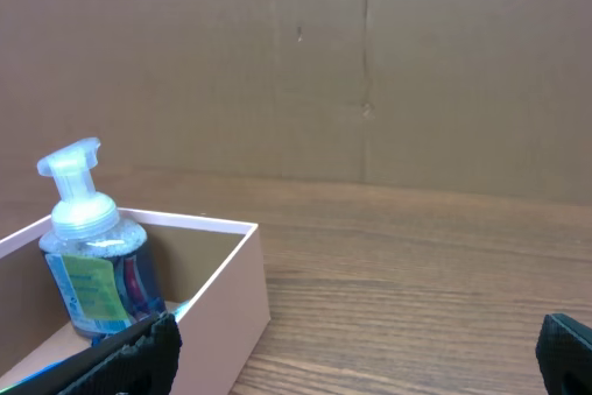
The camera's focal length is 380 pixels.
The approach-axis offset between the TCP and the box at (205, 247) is 8 in.
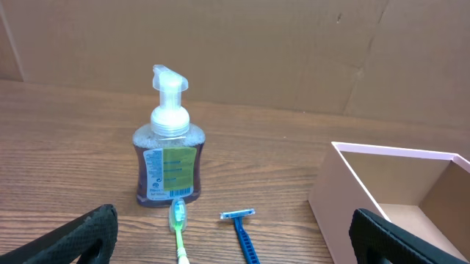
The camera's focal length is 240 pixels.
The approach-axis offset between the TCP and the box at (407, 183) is 8 in.
